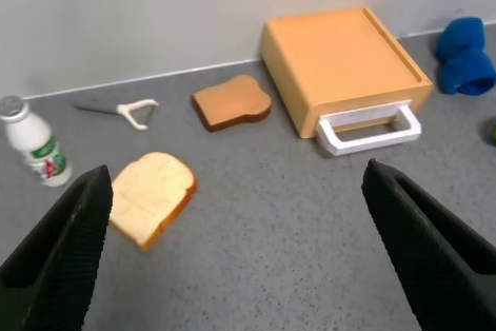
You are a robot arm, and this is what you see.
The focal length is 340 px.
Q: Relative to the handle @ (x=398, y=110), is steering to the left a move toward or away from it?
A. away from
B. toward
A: A.
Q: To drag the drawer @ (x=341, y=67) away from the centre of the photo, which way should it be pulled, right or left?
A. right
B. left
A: A.
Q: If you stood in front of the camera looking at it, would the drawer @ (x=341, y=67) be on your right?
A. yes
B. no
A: B.
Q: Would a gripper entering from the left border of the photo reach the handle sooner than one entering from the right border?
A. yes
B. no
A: B.
